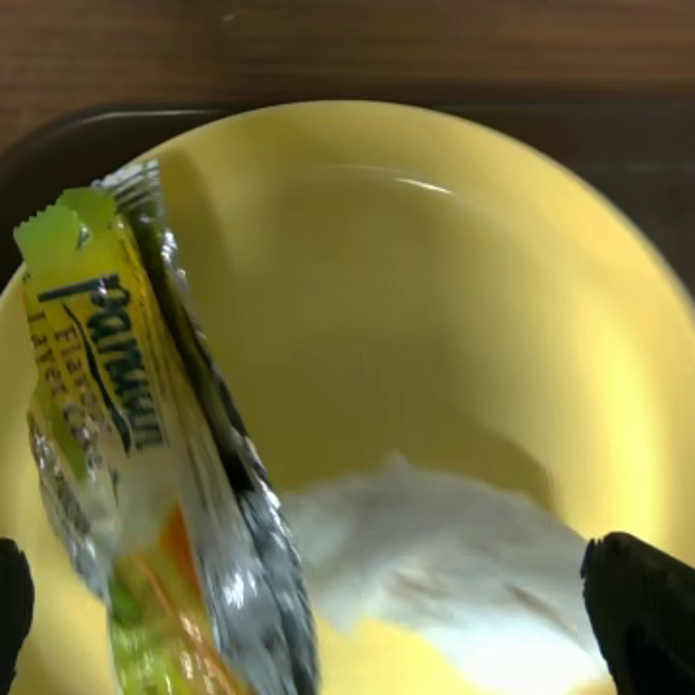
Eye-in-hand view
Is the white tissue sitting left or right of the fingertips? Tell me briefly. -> To center on the white tissue, the arm must translate right.
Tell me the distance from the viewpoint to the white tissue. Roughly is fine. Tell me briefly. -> The estimated depth of the white tissue from the camera is 13 centimetres.
